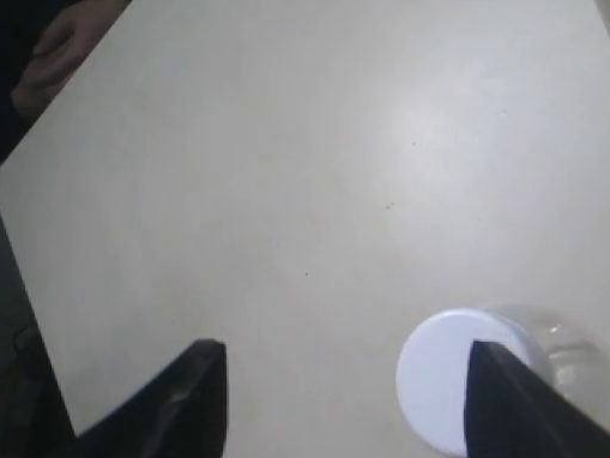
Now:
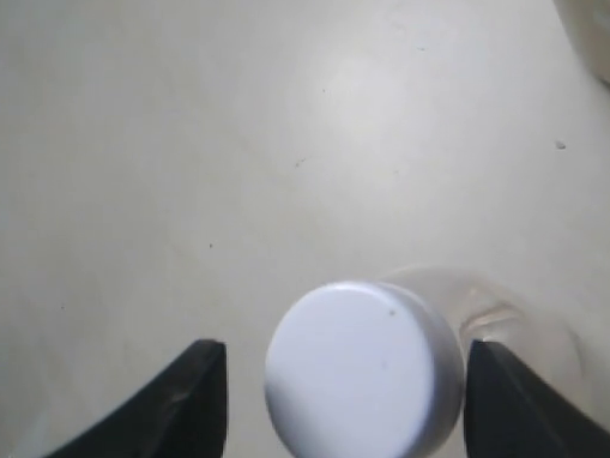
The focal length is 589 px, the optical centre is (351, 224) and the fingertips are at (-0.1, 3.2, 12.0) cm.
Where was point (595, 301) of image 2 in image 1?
out of view
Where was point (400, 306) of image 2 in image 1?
[508, 330]
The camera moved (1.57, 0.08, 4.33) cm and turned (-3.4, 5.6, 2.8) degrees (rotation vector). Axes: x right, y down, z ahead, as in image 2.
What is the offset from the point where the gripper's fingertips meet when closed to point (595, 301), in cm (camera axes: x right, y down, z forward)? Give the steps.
Match in image 1: out of view, so can't triangulate
Depth ~ 24.0 cm
Right of the camera = (x - centre x) * depth / focal length = (595 - 351) * 24.0 / 589 = 9.9 cm
Down from the camera = (y - centre y) * depth / focal length = (301 - 224) * 24.0 / 589 = 3.1 cm
From the fingertips = (right, down, depth) - fingertips = (9.9, 3.1, 24.0) - (-0.1, 3.2, 12.0) = (10.0, -0.1, 12.0) cm
If I closed now, would that point be between the fingertips? no
